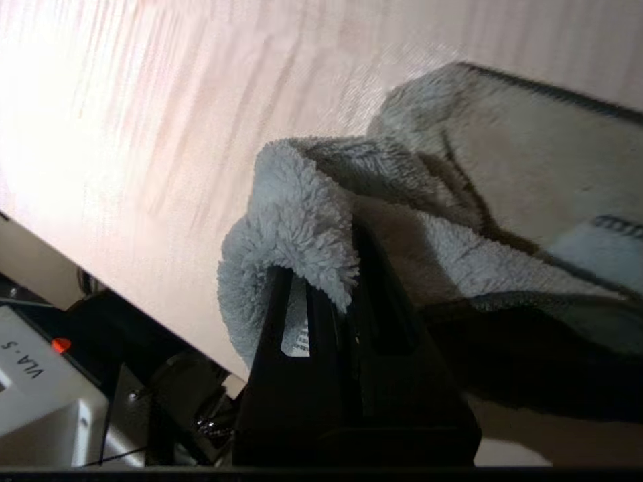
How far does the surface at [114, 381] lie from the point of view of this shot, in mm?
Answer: Approx. 425 millimeters
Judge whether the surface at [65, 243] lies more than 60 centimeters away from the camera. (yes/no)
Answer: No
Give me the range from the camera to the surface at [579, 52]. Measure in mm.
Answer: Approx. 181 millimeters
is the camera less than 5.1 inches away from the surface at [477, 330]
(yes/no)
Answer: No
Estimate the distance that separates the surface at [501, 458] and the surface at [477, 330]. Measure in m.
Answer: Approx. 0.065 meters
